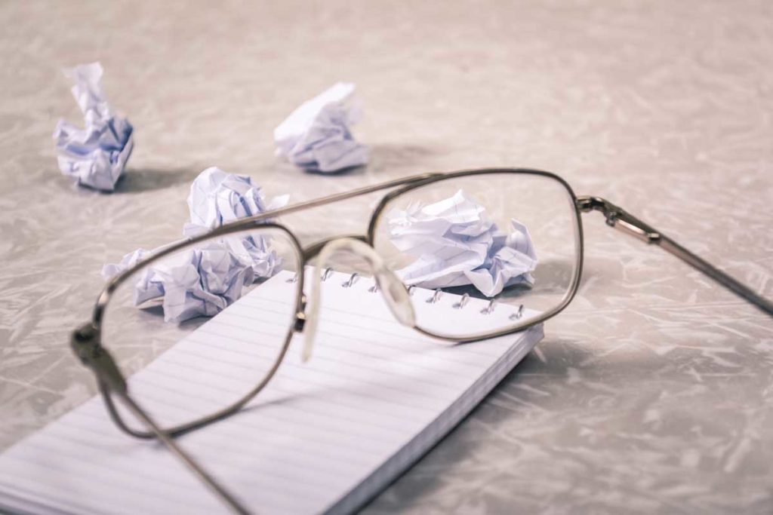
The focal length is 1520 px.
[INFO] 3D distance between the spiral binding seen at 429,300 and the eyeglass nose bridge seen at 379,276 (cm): 4.2
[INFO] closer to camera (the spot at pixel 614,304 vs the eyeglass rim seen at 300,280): eyeglass rim seen at 300,280
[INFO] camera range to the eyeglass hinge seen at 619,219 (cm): 40.6
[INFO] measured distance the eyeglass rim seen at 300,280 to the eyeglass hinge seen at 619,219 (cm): 8.8
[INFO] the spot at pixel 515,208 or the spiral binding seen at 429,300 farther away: spot at pixel 515,208
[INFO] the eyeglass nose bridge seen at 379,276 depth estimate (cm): 38.1
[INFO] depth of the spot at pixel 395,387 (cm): 37.9
